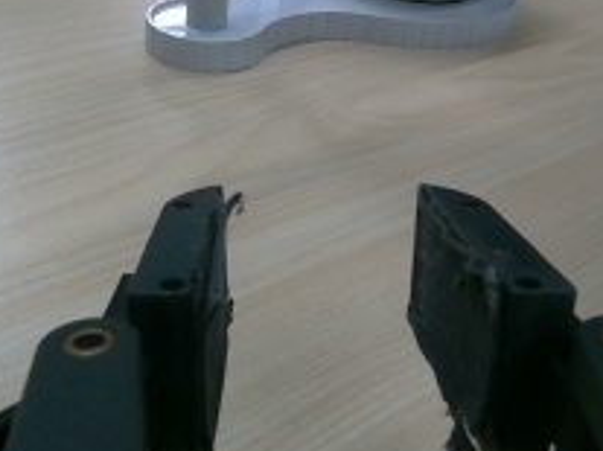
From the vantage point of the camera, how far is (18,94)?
249mm

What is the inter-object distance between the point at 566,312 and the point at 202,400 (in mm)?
44

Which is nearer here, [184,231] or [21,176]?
[184,231]

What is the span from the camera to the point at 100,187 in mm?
211

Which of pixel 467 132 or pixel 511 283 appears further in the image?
pixel 467 132

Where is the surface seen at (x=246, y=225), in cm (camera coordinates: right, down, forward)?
(-1.8, 0.0, 20.7)

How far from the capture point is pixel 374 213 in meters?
0.221

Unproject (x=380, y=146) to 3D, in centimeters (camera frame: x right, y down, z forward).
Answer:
(3.1, -3.2, 25.5)

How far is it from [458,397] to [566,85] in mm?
277

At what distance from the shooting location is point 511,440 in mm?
80

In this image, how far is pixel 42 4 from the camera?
1.057ft

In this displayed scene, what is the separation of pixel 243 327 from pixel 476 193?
11.1 cm

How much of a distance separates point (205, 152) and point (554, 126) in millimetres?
159

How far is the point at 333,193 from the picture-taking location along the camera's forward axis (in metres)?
0.226

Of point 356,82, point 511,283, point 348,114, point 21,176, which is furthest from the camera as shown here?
point 356,82

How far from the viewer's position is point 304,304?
0.183 metres

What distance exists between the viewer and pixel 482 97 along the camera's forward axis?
0.985 ft

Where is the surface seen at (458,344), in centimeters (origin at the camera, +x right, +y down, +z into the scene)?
(2.1, 1.6, 8.7)

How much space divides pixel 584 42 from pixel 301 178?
237mm

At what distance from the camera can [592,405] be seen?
6.6 cm

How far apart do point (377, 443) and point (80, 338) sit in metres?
0.100

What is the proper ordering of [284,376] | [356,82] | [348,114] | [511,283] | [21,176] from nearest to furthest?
1. [511,283]
2. [284,376]
3. [21,176]
4. [348,114]
5. [356,82]

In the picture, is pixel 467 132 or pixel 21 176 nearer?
pixel 21 176
